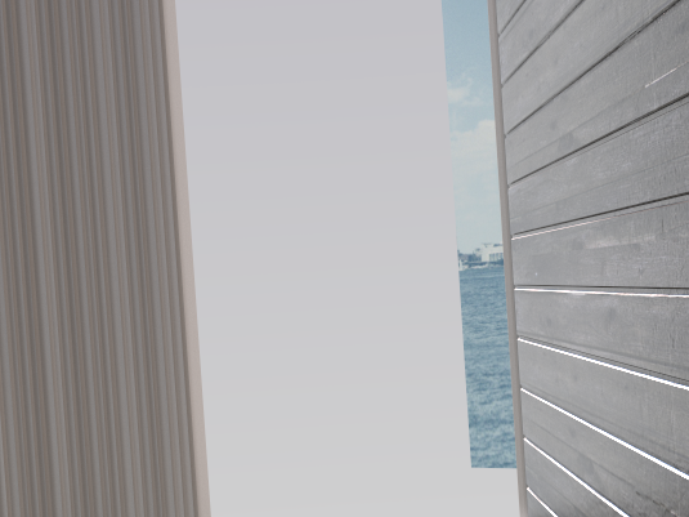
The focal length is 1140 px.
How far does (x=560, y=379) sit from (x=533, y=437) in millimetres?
394

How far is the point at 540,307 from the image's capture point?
100 inches

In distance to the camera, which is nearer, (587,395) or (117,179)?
(587,395)

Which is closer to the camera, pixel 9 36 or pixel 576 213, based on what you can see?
pixel 576 213

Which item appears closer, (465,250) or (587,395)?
(587,395)

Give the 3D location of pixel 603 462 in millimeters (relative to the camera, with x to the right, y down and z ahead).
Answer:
(467, 367, 2036)

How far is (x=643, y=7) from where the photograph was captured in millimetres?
1644

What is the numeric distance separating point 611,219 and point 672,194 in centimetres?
33

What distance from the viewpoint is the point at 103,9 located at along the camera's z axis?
10.9ft

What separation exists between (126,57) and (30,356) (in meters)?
0.90

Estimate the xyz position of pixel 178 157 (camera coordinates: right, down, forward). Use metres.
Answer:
(-0.48, -0.29, 3.33)

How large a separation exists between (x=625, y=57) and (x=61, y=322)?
204cm

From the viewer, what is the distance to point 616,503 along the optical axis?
1980 mm

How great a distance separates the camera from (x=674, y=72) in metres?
1.52

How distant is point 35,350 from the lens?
3308 mm

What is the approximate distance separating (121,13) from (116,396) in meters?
1.10

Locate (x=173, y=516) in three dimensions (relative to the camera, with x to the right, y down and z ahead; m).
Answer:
(-0.50, 0.75, 3.32)

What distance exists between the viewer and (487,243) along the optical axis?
34.0 m

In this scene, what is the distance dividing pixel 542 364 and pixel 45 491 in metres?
1.57

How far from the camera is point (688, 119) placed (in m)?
1.48

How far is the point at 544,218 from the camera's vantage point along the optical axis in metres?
2.44

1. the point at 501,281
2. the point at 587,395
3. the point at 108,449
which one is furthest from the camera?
the point at 501,281

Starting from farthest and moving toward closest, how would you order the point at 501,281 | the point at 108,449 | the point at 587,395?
the point at 501,281 > the point at 108,449 > the point at 587,395
